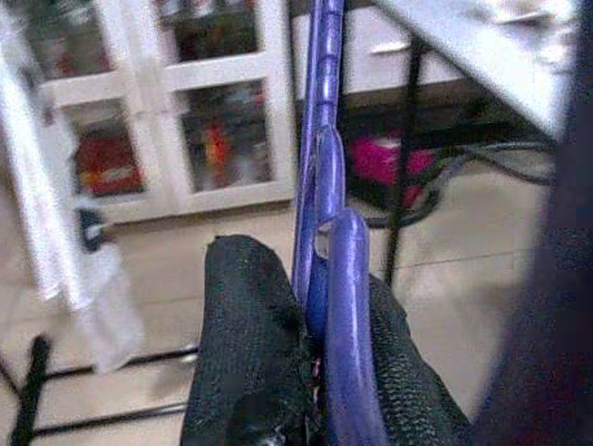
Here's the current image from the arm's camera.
How far is the point at (220, 379) from me, looking through this camera in meters? Number only. Answer: 0.062
How far is the point at (332, 423) from me, looking through this camera in meters? Number only. Answer: 0.060
How far is the point at (245, 352) from me, looking through this camera in meters? Number only. Answer: 0.064
